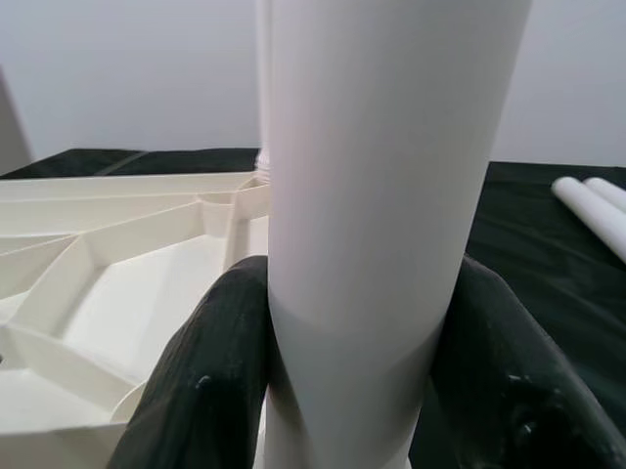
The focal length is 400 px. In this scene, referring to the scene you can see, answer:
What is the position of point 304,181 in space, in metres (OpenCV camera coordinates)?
(-0.001, -0.007, 0.060)

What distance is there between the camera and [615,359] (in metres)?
0.236

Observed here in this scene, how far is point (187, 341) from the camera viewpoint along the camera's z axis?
61mm

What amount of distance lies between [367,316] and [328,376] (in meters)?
0.015

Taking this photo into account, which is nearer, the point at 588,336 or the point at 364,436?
the point at 364,436

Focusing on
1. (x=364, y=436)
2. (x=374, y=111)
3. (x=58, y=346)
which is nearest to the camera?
(x=374, y=111)

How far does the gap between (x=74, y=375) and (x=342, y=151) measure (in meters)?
0.221

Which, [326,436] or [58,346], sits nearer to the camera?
[326,436]

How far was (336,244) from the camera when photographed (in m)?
0.059

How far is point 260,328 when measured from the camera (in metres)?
0.068

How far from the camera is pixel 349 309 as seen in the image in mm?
62

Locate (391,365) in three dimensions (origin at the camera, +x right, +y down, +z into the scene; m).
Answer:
(0.014, 0.023, 0.068)

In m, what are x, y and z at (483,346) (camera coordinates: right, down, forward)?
(0.027, 0.018, 0.062)

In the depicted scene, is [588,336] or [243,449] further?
[588,336]

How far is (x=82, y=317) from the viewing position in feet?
0.884

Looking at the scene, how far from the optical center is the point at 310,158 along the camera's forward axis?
2.30 inches

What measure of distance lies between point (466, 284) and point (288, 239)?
3.4 cm

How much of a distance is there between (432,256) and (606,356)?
0.251 metres

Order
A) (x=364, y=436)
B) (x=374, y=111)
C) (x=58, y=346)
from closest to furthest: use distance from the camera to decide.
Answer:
(x=374, y=111) < (x=364, y=436) < (x=58, y=346)

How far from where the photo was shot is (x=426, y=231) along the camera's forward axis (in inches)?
2.34

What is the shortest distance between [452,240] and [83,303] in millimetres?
292

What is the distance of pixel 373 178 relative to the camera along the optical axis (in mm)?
56
